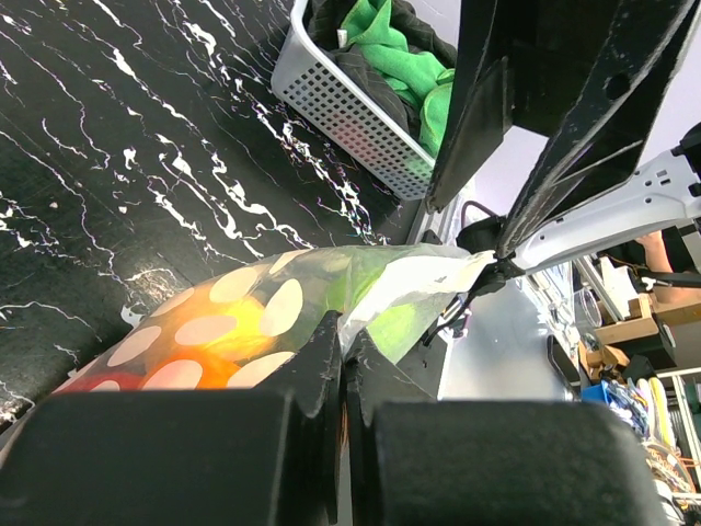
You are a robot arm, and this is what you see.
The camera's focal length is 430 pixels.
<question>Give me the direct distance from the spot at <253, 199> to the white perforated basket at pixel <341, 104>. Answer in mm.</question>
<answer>Approx. 167 millimetres</answer>
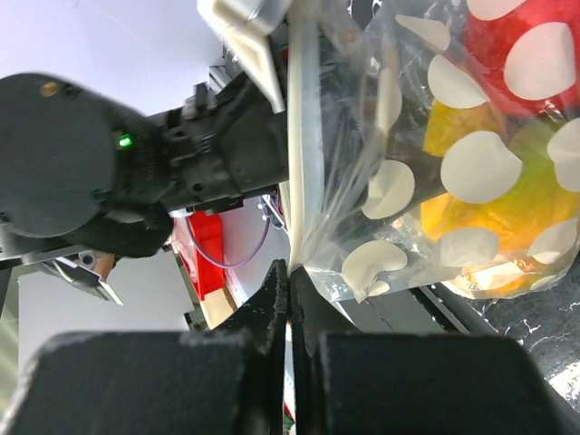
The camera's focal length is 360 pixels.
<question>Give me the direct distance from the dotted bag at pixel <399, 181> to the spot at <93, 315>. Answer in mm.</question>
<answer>Approx. 2483 millimetres</answer>
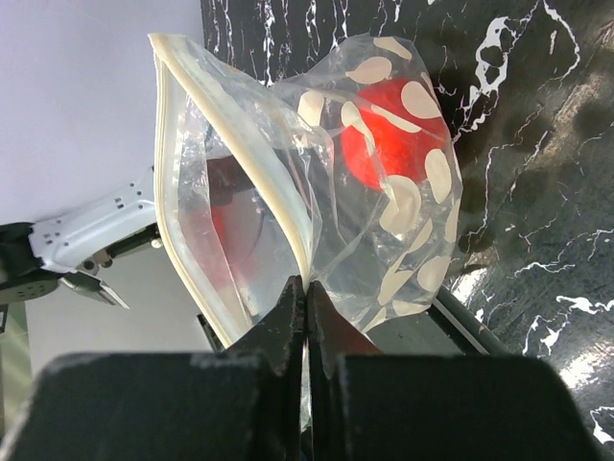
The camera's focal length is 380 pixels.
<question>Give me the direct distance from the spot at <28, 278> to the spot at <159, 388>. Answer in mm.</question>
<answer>Approx. 564 millimetres</answer>
